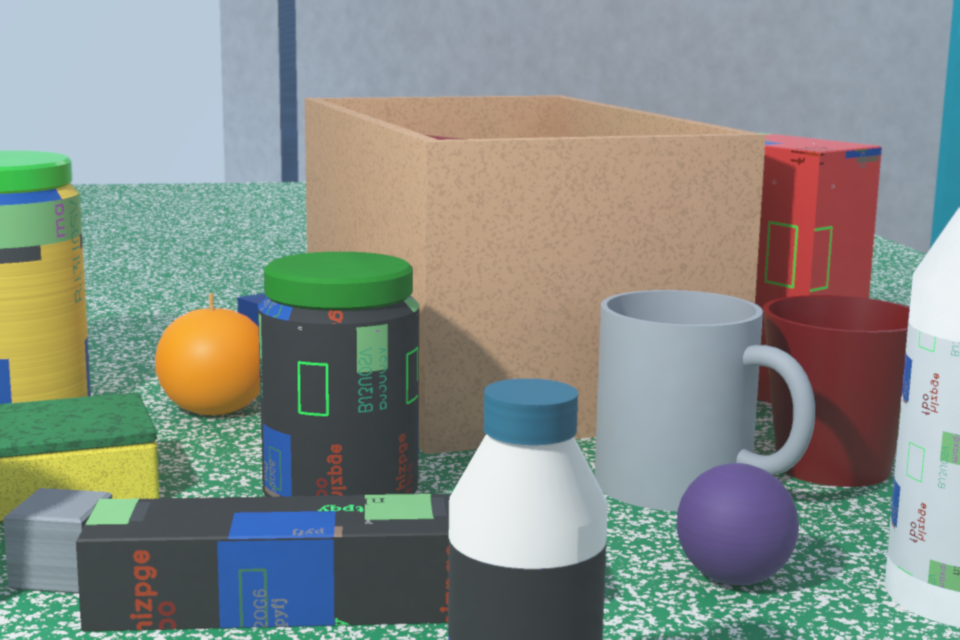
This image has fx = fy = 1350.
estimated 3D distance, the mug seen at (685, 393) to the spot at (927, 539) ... 14 centimeters
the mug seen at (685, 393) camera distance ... 65 centimeters
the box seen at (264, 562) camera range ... 53 centimeters
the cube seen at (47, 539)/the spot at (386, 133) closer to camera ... the cube seen at (47, 539)
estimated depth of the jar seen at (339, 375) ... 62 centimeters
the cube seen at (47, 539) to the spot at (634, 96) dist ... 435 centimeters
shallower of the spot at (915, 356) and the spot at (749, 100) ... the spot at (915, 356)
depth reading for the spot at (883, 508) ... 67 centimeters
